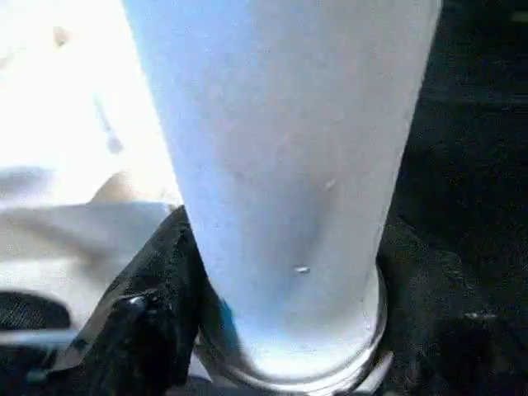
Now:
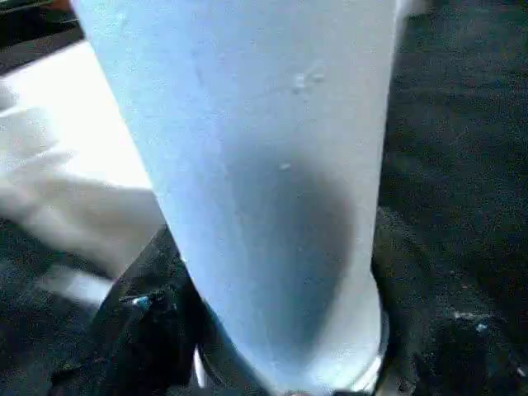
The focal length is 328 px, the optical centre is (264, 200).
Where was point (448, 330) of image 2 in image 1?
on the gripper
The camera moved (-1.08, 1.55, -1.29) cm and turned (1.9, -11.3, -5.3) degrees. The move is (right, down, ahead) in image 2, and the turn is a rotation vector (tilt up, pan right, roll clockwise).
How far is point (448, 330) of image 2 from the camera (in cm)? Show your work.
In image 1: it moves with the camera, so can't triangulate
Estimated depth ≈ 6.6 cm
